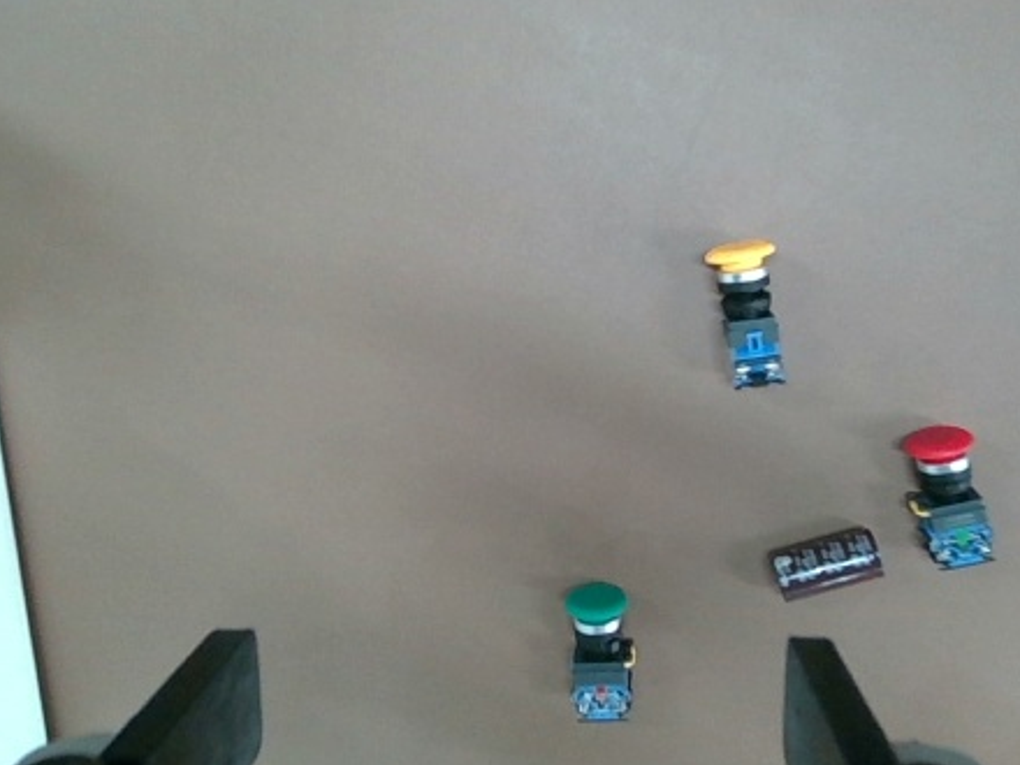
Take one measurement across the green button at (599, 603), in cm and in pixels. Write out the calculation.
Real size ≈ 3.7 cm
Endpoints: (566, 603), (627, 603)
Apparent size = 627 − 566 = 61 px
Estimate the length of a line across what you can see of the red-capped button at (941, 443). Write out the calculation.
Real size ≈ 3.8 cm
Endpoints: (905, 443), (974, 443)
Apparent size = 974 − 905 = 69 px
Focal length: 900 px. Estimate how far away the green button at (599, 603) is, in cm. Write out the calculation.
Depth = focal length × real size / apparent size = 900 × 3.7 / 61 = 54.6 cm
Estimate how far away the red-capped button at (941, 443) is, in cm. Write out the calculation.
Depth = focal length × real size / apparent size = 900 × 3.8 / 69 = 49.6 cm
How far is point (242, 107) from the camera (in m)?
0.539
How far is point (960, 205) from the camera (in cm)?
51.8
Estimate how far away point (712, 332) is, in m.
0.538
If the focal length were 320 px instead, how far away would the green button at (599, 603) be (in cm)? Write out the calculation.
Depth = focal length × real size / apparent size = 320 × 3.7 / 61 = 19.4 cm
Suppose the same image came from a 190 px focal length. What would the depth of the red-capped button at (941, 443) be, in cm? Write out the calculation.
Depth = focal length × real size / apparent size = 190 × 3.8 / 69 = 10.5 cm
